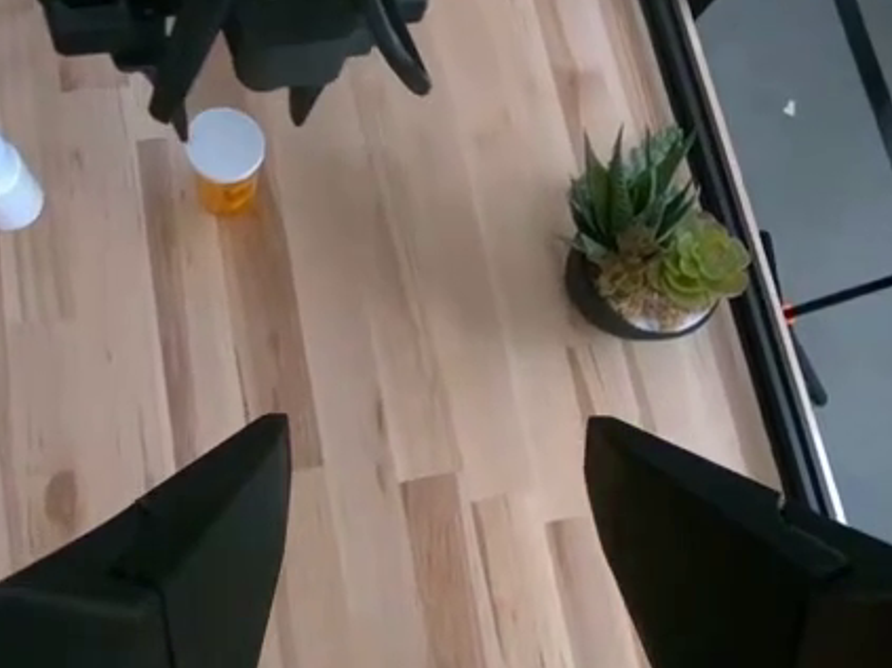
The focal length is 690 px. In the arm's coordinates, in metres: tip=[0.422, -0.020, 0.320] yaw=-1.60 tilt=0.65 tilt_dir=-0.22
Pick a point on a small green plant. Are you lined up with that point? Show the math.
Small green plant: pixel (669, 258)
Spot straight below the gripper: (321, 500)
Offset right in the picture ≈ 0.205 m
Offset up in the picture ≈ 0.145 m
Picture right, in the arm's axes = (cos(yaw), sin(yaw)) = (cos(-1.60), sin(-1.60)) = (-0.029, -1.000)
Picture up, in the arm's axes = (-sin(yaw), cos(yaw)) = (1.000, -0.029)
Move = offset right × picture right + offset up × picture up = 0.205 × (-0.029, -1.000) + 0.145 × (1.000, -0.029) = (0.139, -0.209) m
New position = tip + move = (0.422, -0.020) + (0.139, -0.209) = (0.561, -0.229) m
Distance to move = √(0.139² + (-0.209)²) = 0.251 m
Lined up (within 0.02 m)? 0.251 ≥ 0.02, so no
